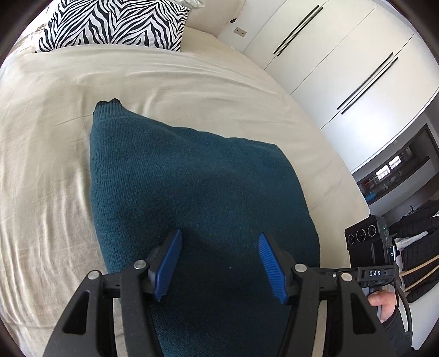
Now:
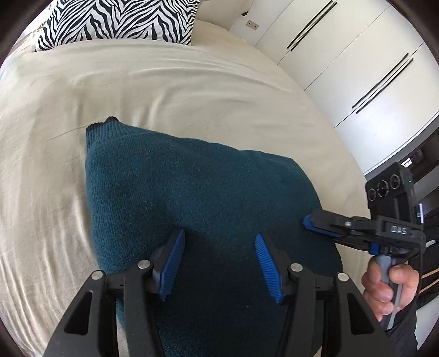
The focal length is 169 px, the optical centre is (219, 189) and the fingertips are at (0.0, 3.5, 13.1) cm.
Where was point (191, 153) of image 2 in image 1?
[182, 139]
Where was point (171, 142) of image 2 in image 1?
[165, 129]
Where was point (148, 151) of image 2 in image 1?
[147, 131]
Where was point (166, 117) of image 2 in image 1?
[158, 111]
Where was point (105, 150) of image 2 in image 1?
[109, 124]
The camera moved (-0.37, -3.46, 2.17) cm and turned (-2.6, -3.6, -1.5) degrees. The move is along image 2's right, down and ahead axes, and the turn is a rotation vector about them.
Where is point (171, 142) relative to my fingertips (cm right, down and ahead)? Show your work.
Same point in image 1: (165, 129)
Lens distortion: too large to triangulate
Depth ≈ 14.5 cm
Right of the camera ≈ -4.4 cm
Down from the camera ≈ -4.3 cm
From the fingertips = (right, down, depth) - fingertips = (-4.4, -4.3, 14.5) - (0.0, 3.5, 13.1) = (-4.4, -7.8, 1.4) cm
Would closing now pinch that exact spot? no
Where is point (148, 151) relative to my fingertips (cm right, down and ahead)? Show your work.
Same point in image 1: (147, 131)
Lens distortion: too large to triangulate
Depth ≈ 12.8 cm
Right of the camera ≈ -5.9 cm
Down from the camera ≈ -3.1 cm
From the fingertips = (right, down, depth) - fingertips = (-5.9, -3.1, 12.8) - (0.0, 3.5, 13.1) = (-5.9, -6.6, -0.3) cm
Would closing now pinch that exact spot? no
